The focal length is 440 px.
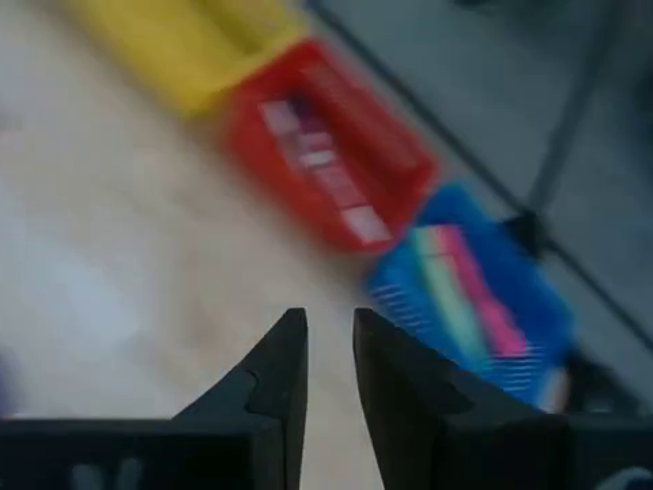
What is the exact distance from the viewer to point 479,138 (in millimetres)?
2105

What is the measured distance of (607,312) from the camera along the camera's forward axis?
6.992 ft

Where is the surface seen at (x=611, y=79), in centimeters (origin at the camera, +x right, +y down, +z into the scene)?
(190.6, -111.1, 313.4)

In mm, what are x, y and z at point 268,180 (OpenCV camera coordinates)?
(-45, -49, 336)

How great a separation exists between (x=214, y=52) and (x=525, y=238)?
333mm

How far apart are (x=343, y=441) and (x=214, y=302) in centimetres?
12.9

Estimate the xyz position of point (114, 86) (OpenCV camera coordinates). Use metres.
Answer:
(-0.154, -0.115, 0.307)

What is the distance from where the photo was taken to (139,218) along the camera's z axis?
0.282 metres

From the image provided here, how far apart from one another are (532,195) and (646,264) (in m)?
0.862

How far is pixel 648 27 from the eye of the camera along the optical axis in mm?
3340

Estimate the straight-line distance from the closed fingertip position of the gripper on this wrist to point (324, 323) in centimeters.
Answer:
22.1

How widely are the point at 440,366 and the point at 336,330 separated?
0.258 m

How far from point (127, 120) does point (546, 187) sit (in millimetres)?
2293

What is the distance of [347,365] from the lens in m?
0.324

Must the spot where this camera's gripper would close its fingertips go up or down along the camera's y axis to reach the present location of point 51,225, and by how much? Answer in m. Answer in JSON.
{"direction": "up", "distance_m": 0.031}

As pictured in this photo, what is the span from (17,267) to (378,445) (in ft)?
0.787

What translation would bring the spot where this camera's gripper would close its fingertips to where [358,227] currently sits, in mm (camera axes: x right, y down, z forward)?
(21, -31, 200)

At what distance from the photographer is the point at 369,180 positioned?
15.75 inches

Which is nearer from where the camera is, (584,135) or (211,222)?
(211,222)

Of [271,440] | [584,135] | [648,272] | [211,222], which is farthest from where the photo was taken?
[584,135]

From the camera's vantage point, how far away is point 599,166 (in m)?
2.609

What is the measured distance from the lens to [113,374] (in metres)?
0.242

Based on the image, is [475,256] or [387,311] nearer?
[387,311]

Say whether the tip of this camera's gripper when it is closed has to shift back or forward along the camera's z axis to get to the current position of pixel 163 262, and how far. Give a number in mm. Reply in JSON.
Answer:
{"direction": "forward", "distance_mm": 171}

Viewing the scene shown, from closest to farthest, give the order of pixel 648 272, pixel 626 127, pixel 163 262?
pixel 163 262
pixel 648 272
pixel 626 127

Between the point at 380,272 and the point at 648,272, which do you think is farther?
the point at 648,272

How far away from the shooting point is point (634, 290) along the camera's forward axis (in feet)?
7.626
